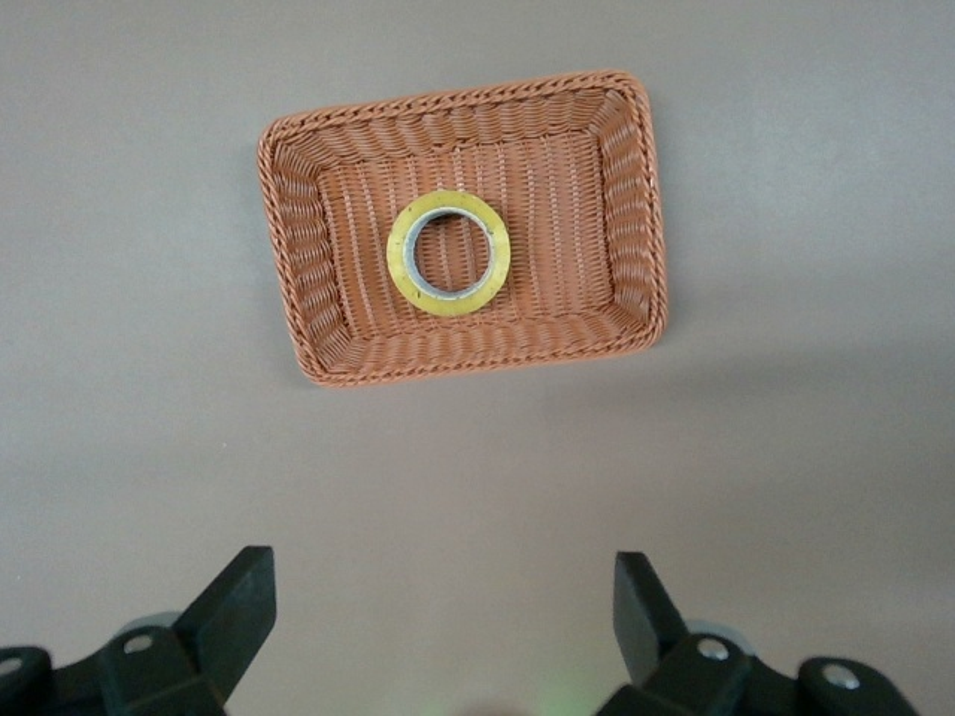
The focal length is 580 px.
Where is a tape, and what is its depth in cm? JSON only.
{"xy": [448, 252], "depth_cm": 57.9}
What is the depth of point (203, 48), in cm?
54.7
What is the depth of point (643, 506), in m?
0.621
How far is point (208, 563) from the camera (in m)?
0.650
